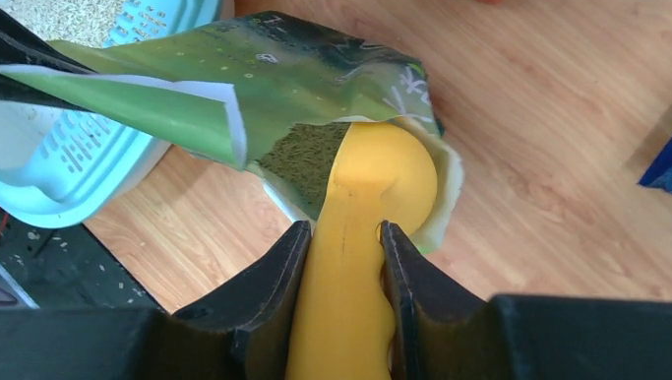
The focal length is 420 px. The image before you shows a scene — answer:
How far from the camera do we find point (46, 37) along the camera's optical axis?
1.591 feet

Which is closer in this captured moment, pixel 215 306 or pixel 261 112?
pixel 215 306

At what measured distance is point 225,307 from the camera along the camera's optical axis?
0.249 feet

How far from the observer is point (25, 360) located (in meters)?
0.032

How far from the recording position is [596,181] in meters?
0.372

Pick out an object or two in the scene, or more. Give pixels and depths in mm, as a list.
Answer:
- yellow scoop (377,178): 170 mm

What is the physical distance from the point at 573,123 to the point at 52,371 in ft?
1.378

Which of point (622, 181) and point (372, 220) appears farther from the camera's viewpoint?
point (622, 181)

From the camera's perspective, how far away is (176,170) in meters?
0.468

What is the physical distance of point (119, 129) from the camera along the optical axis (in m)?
0.357

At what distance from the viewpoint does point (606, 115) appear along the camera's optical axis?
1.199 feet

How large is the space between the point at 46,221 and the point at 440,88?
0.386 m

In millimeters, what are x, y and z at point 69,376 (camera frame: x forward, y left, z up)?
(32, 20, -14)

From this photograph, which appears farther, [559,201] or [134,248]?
[134,248]

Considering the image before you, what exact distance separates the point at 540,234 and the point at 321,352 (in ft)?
1.170

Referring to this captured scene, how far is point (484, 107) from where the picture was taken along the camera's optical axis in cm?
38.9

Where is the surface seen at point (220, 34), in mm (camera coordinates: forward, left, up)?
(235, 64, 87)

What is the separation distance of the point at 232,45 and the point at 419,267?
0.579 feet
